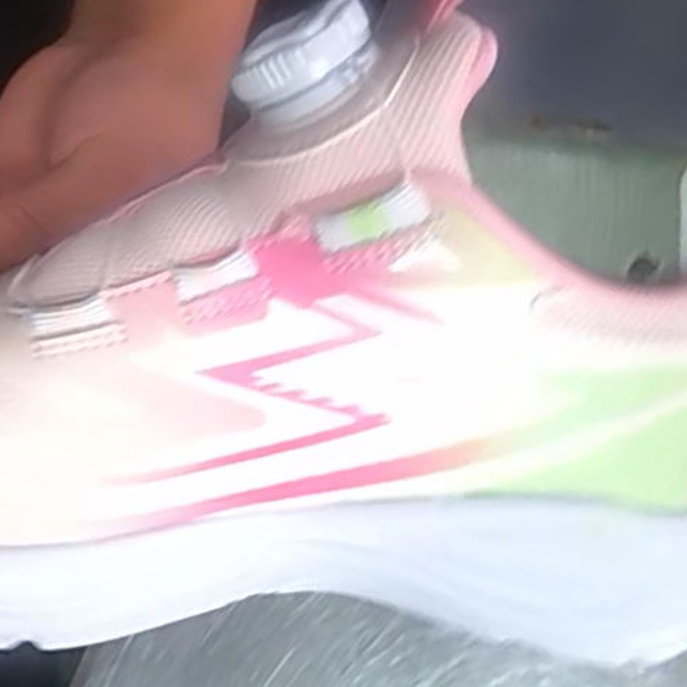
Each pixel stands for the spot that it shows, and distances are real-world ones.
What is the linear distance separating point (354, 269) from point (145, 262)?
0.128 feet

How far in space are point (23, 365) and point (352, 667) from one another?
0.467 feet

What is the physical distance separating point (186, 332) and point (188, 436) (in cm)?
2.0

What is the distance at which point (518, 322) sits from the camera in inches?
6.31

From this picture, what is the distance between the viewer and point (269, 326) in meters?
0.151

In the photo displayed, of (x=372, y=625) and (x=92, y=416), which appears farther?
(x=372, y=625)

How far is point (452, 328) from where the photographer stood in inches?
6.17

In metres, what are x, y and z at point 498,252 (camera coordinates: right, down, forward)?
(0.028, -0.017, 0.154)

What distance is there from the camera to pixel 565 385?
0.545 ft

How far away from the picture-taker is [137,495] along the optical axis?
0.523 feet

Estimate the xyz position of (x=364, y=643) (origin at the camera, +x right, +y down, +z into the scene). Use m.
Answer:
(0.005, 0.086, 0.245)

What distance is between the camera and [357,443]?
0.162 metres

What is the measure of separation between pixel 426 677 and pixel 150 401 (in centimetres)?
13.7

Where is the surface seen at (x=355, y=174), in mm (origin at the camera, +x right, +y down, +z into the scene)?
(2, -31, 149)

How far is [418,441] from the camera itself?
0.537 feet

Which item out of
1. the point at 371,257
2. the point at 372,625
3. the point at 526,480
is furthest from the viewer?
the point at 372,625

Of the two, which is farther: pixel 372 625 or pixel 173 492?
pixel 372 625

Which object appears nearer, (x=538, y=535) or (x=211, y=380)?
(x=211, y=380)

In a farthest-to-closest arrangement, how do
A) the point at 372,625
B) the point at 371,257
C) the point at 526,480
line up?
the point at 372,625, the point at 526,480, the point at 371,257

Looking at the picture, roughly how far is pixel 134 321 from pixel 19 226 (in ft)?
0.224

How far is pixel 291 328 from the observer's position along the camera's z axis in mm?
152

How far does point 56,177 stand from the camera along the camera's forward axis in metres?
0.204

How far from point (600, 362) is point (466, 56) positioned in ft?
0.212
